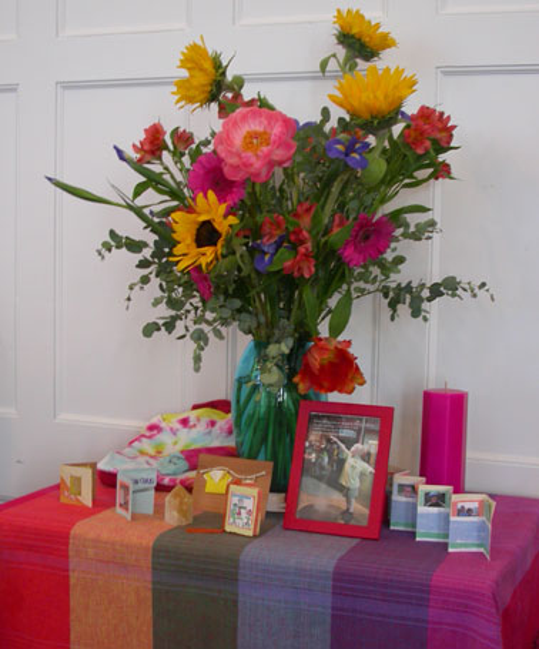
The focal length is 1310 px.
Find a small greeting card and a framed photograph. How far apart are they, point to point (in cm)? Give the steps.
Small greeting card: pixel (471, 522), depth ≈ 199.3 cm
Framed photograph: pixel (340, 468), depth ≈ 208.7 cm
Offset across the image ≈ 20.8 cm
Depth offset = 208.7 − 199.3 = 9.4 cm
Straight-line distance = √(offset across the image² + depth offset²) = √(20.8² + 9.4²) = 22.8 cm
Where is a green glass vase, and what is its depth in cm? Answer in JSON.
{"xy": [268, 411], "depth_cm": 215.9}
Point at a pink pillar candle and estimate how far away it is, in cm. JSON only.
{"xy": [444, 438], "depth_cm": 217.2}
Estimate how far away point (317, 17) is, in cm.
245.4
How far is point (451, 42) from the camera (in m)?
2.372
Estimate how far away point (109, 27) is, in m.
2.607
